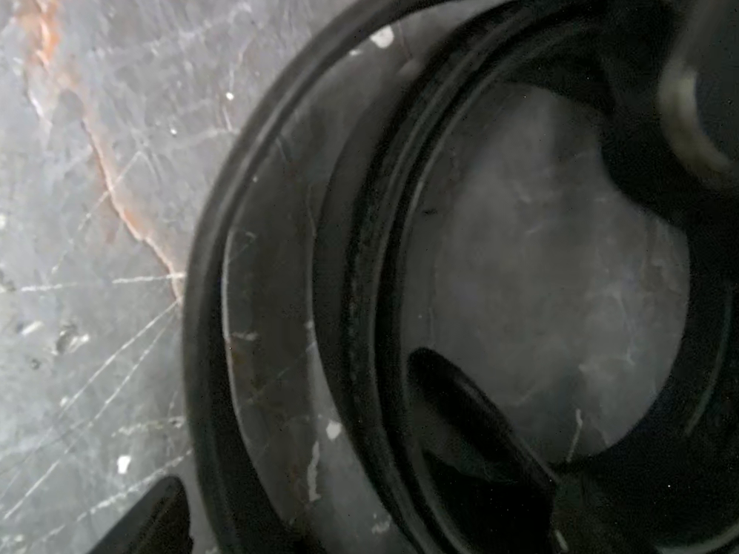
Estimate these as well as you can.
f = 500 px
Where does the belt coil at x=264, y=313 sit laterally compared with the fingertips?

29 millimeters to the left.

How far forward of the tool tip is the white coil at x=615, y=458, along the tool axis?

I don't see any white coil in this image.

